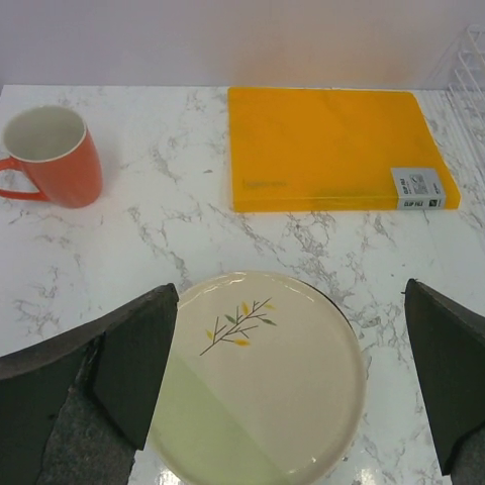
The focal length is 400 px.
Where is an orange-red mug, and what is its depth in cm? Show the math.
Pixel: (49, 143)
Endpoints: (38, 200), (53, 106)
Span in pixels = √((53 − 38)² + (200 − 106)²) = 95 px
Actual span ≈ 10.9 cm
Distance from the camera = focal length × actual span ÷ span in pixels = 400 × 10.9 ÷ 95 = 45.9 cm
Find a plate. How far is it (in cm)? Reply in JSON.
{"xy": [260, 406], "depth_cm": 36.6}
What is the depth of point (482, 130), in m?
0.656
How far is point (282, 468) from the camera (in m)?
0.339
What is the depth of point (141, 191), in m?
0.514
